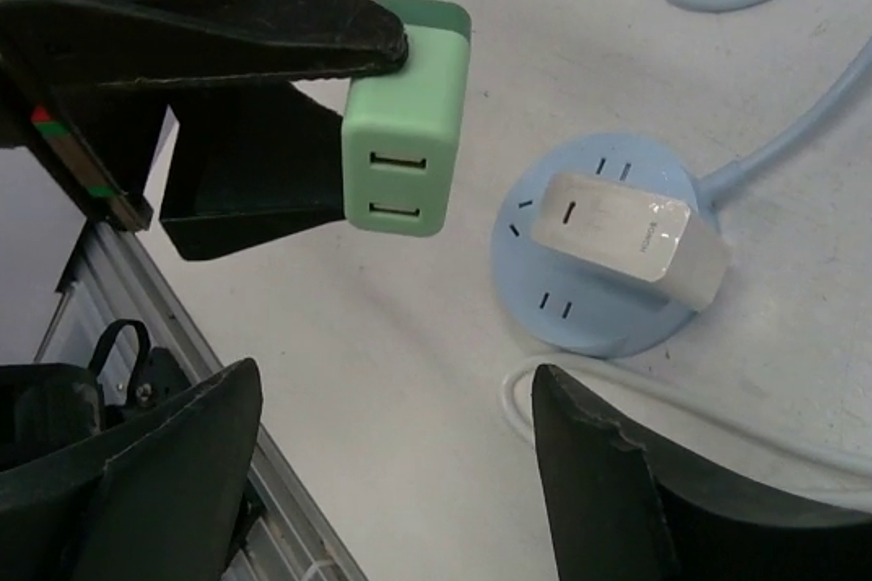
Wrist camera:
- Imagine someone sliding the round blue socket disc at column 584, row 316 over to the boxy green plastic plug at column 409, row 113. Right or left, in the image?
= left
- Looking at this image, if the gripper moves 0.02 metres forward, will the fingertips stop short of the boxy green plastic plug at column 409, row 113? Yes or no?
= yes
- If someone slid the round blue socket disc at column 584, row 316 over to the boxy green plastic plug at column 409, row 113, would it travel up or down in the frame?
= up
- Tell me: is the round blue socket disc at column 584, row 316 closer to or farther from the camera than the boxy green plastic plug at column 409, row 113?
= farther
